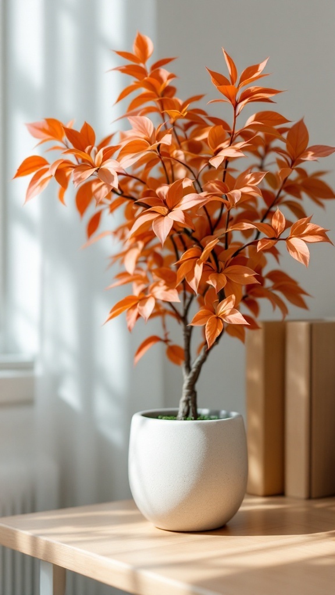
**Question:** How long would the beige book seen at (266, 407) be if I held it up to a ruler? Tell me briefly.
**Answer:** It comes to about 0.24 metres.

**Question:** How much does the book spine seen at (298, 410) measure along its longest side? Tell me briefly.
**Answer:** It's about 0.24 metres long.

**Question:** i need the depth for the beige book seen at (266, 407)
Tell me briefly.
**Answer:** The beige book seen at (266, 407) sits about 1.53 metres away.

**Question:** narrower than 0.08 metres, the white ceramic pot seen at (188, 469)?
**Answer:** No

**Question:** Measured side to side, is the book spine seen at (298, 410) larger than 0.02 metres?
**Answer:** Yes

